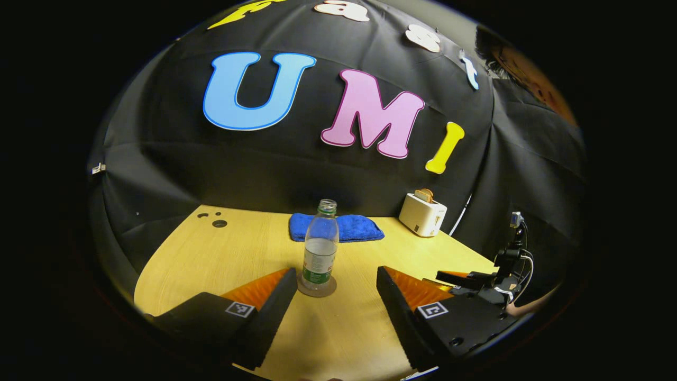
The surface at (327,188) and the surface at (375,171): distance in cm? 21.3 centimeters
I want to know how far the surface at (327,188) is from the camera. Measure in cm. 66.7 centimeters
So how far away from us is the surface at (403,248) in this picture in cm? 63.1 centimeters
